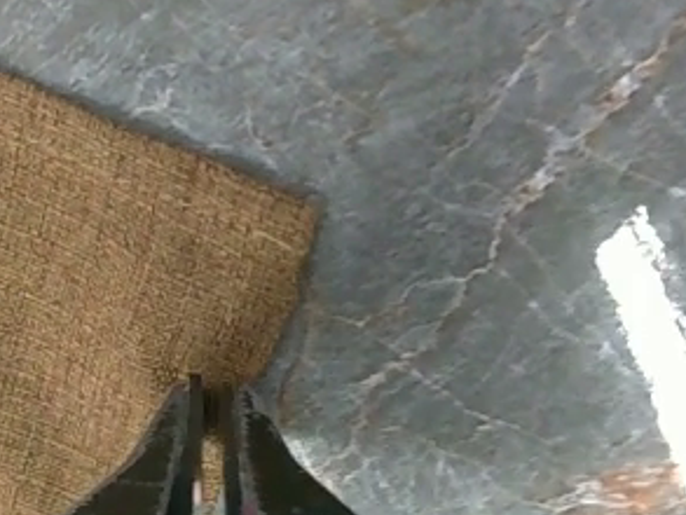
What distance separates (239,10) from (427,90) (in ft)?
0.096

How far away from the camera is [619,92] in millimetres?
129

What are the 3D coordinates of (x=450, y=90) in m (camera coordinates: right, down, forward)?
(0.015, -0.023, 0.132)

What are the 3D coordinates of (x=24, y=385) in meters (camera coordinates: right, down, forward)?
(-0.056, 0.022, 0.154)

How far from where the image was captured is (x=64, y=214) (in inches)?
5.70

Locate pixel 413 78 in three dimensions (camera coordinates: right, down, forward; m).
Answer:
(0.009, -0.025, 0.132)

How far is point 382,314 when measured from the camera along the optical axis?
0.143m

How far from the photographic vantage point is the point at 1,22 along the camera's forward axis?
0.139 m

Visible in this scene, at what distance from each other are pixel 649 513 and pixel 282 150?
0.079m

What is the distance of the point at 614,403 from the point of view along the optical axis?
0.142 m

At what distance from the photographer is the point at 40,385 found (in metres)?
0.153

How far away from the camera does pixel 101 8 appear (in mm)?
136

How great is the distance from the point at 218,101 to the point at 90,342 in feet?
0.152

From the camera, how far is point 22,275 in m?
0.148

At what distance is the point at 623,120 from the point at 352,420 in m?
0.061

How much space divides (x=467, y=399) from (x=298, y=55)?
0.192ft

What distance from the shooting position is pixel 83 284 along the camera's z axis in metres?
0.148
